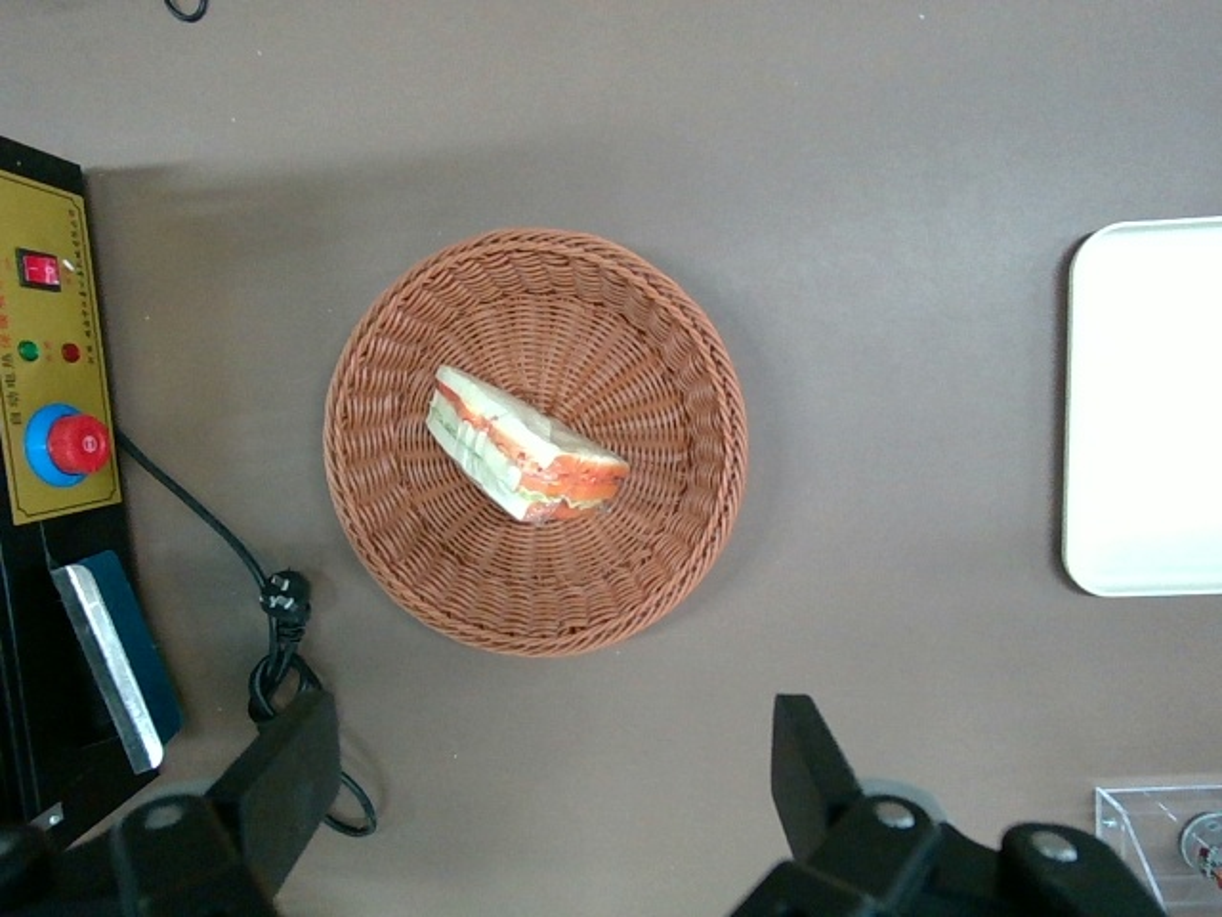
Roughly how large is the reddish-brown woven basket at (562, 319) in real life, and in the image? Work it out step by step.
Real span ≈ 29.3 cm
Edges: (535, 230), (535, 654)
Span in pixels = 654 − 230 = 424 px
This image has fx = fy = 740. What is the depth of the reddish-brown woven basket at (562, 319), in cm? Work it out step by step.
Distance = focal length × real span / span in pixels = 740 × 29.3 / 424 = 51.1 cm
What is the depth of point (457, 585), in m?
0.550
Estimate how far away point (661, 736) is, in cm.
58.4
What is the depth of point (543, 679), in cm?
58.5
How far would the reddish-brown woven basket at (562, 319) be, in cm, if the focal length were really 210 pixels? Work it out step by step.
Distance = focal length × real span / span in pixels = 210 × 29.3 / 424 = 14.5 cm
